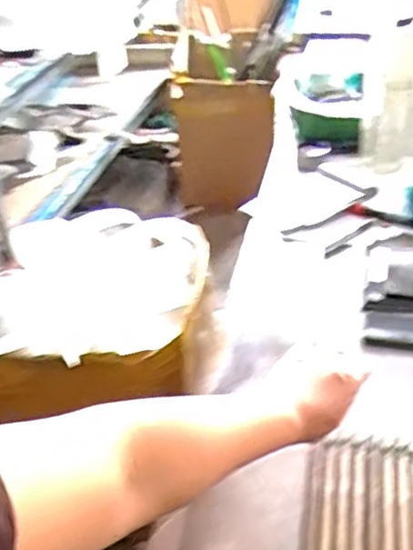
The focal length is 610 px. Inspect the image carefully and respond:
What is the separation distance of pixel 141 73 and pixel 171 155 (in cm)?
36.5

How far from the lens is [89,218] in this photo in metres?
1.397

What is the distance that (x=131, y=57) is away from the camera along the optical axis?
7.104ft

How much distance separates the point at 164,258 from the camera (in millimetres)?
1406

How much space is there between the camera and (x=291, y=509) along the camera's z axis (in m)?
0.580

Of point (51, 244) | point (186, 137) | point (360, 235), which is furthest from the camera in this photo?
point (186, 137)

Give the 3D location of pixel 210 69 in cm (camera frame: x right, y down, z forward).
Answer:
(2.0, -78.3, 247.8)

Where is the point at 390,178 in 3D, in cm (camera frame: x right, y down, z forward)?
(36.3, -18.7, 121.9)

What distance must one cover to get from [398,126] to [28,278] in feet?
2.558

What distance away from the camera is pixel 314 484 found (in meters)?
0.597

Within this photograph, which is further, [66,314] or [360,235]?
[66,314]

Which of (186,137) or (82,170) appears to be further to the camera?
(186,137)

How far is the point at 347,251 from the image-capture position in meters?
0.960

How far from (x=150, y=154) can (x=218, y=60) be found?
0.457 meters

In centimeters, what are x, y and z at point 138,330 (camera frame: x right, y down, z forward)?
(-12.8, 10.7, 116.7)

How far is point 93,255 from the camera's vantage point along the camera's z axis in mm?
1335

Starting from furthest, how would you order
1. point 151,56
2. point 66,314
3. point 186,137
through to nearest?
point 186,137
point 151,56
point 66,314

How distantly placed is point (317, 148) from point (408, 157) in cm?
18.3

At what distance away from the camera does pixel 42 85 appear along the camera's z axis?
158.6 centimetres

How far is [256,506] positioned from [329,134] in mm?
885

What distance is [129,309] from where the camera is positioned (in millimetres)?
1231

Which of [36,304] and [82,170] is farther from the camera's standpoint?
[82,170]

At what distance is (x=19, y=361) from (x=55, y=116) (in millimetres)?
1123
